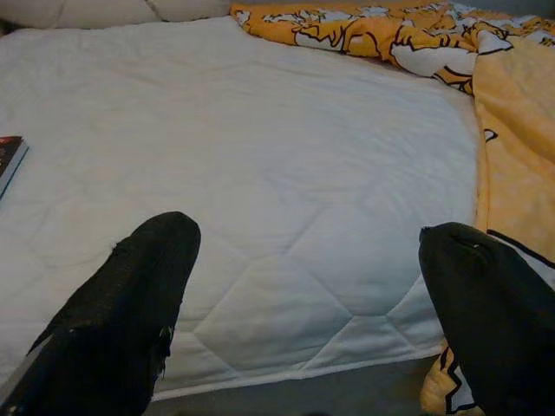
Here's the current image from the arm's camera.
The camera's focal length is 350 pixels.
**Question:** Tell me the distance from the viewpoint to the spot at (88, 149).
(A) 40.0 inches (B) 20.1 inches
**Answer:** (B) 20.1 inches

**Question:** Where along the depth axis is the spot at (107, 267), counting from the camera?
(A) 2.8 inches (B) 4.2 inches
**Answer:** (A) 2.8 inches

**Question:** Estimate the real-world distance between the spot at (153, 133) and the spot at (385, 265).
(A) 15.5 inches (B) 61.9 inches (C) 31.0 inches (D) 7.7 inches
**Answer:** (A) 15.5 inches

